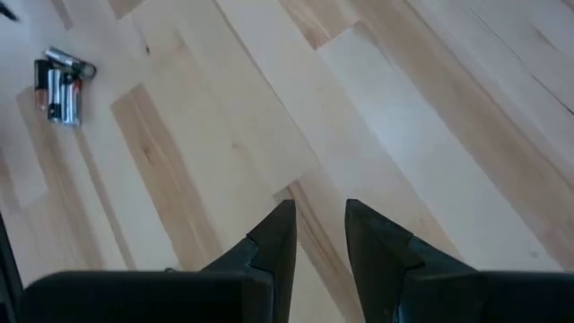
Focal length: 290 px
Prompt: Robot, how far are your fingertips from the battery at pixel (82, 67)?
Response: 276 mm

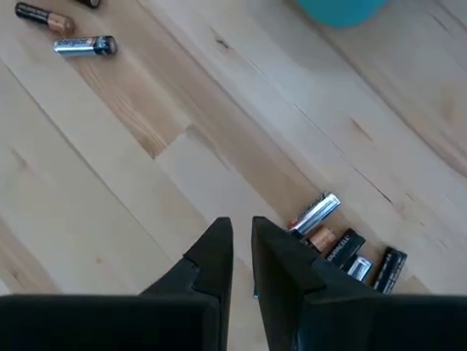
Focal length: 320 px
Prompt: Robot, how far are your fingertips from the silver battery at pixel (325, 205)?
Response: 135 mm

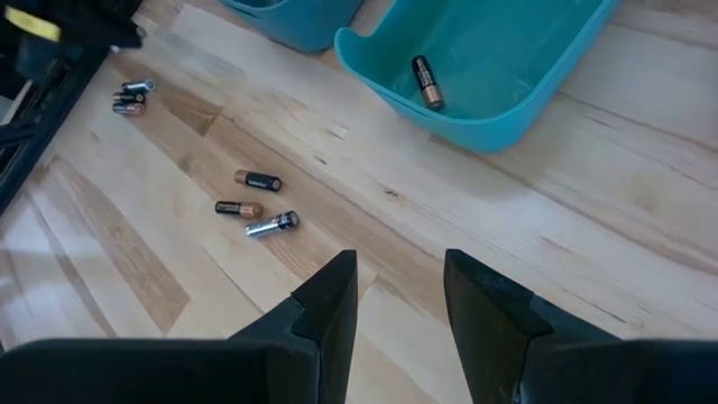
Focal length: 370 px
Prompt: Robot, how far are your fingertips from the small battery at pixel (285, 222)?
Response: 222 mm

